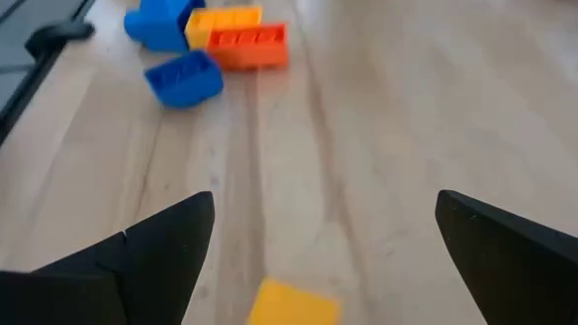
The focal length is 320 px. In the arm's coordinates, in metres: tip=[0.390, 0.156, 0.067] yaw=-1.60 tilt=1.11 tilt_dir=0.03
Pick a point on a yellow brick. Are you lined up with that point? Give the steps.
Yellow brick: pixel (234, 17)
Going straight down, the gripper lands at: (330, 277)
Gap right in the picture ≈ -0.066 m
Gap up in the picture ≈ 0.215 m
Picture right, in the arm's axes = (cos(yaw), sin(yaw)) = (cos(-1.60), sin(-1.60)) = (-0.029, -1.000)
Picture up, in the arm's axes = (-sin(yaw), cos(yaw)) = (1.000, -0.029)
Move = gap right × picture right + gap up × picture up = -0.066 × (-0.029, -1.000) + 0.215 × (1.000, -0.029) = (0.217, 0.060) m
Goal = tip + move = (0.390, 0.156) + (0.217, 0.060) = (0.607, 0.216) m
Distance to move = √(0.217² + 0.060²) = 0.225 m
Lined up (within 0.02 m)? 0.225 ≥ 0.02, so no
